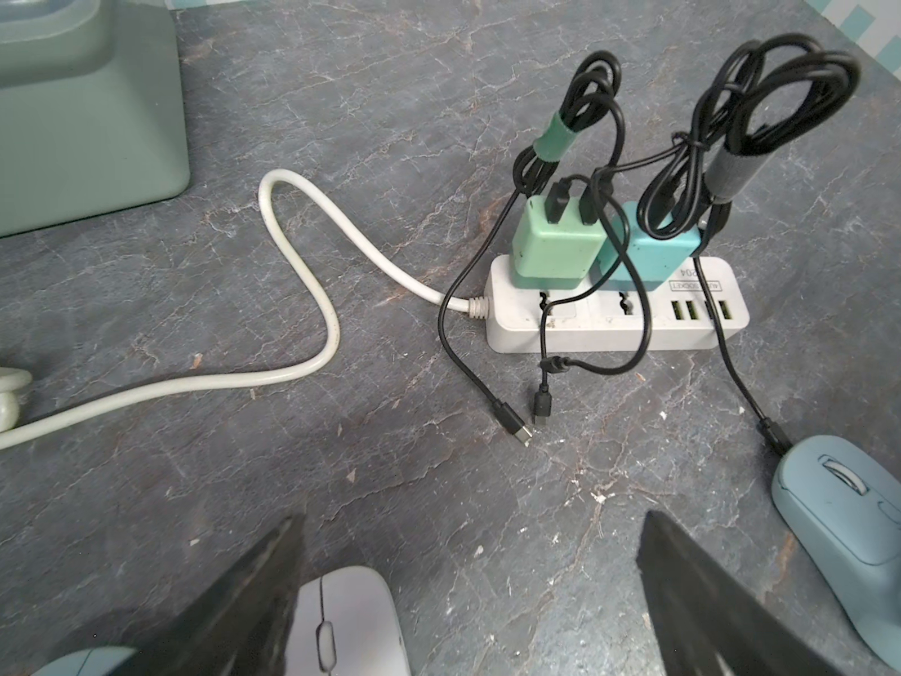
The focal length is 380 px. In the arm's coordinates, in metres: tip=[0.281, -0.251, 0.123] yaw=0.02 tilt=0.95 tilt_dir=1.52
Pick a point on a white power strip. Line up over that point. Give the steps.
White power strip: pixel (614, 327)
Where the gripper would land: (449, 539)
Offset right in the image ≈ 0.091 m
Offset up in the image ≈ 0.100 m
Image right, in the arm's axes = (cos(yaw), sin(yaw)) = (cos(0.02), sin(0.02)) = (1.000, 0.020)
Image up, in the arm's axes = (-sin(yaw), cos(yaw)) = (-0.020, 1.000)
Move = offset right * image right + offset up * image up = 0.091 * (1.000, 0.020) + 0.100 * (-0.020, 1.000) = (0.089, 0.102) m
Goal = tip + move = (0.281, -0.251) + (0.089, 0.102) = (0.370, -0.149) m
Length of the move = sqrt(0.089^2 + 0.102^2) = 0.135 m
Already lined up (within 0.02 m)? 0.135 >= 0.02, so no
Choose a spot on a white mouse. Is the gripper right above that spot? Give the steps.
White mouse: pixel (345, 620)
Where the gripper would land: (449, 539)
Offset right in the image ≈ -0.044 m
Offset up in the image ≈ -0.028 m
Image right, in the arm's axes = (cos(yaw), sin(yaw)) = (cos(0.02), sin(0.02)) = (1.000, 0.020)
Image up, in the arm's axes = (-sin(yaw), cos(yaw)) = (-0.020, 1.000)
Move = offset right * image right + offset up * image up = -0.044 * (1.000, 0.020) + (-0.028) * (-0.020, 1.000) = (-0.043, -0.029) m
Goal = tip + move = (0.281, -0.251) + (-0.043, -0.029) = (0.238, -0.280) m
Length of the move = sqrt((-0.043)^2 + (-0.029)^2) = 0.052 m
Lined up (within 0.02 m)? 0.052 >= 0.02, so no
